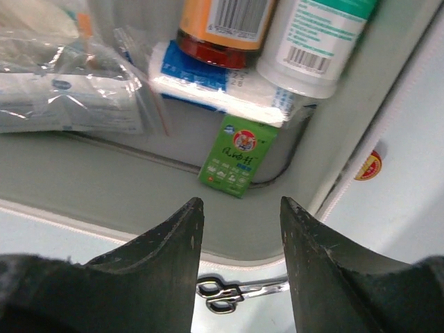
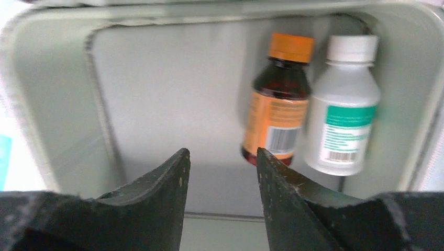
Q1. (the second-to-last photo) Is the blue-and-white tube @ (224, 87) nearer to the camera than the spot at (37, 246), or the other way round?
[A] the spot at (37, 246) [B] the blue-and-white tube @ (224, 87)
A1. [B] the blue-and-white tube @ (224, 87)

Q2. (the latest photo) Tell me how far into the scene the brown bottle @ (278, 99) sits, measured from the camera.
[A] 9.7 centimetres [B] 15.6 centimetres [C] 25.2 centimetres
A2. [B] 15.6 centimetres

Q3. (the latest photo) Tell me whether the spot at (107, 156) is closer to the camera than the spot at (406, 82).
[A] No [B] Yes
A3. [A] No

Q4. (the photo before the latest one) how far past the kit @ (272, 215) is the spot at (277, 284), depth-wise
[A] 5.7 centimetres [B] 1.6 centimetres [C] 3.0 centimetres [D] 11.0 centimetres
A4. [D] 11.0 centimetres

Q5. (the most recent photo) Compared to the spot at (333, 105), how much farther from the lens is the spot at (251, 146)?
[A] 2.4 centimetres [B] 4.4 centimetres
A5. [A] 2.4 centimetres

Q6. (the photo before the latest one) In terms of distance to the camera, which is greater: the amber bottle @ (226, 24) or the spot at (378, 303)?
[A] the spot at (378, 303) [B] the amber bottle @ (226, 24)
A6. [B] the amber bottle @ (226, 24)

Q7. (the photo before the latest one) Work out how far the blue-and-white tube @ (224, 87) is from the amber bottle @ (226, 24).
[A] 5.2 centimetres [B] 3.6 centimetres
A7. [B] 3.6 centimetres

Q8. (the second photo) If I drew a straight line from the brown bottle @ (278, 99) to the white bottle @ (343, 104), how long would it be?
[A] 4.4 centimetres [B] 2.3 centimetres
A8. [A] 4.4 centimetres

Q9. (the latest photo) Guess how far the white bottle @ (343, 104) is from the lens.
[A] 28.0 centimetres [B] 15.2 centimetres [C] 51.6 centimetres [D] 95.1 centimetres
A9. [B] 15.2 centimetres

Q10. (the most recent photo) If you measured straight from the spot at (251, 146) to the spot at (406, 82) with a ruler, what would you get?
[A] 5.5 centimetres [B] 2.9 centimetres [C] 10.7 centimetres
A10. [C] 10.7 centimetres

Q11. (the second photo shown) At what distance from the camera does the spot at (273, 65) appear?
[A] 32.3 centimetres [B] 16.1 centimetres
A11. [B] 16.1 centimetres

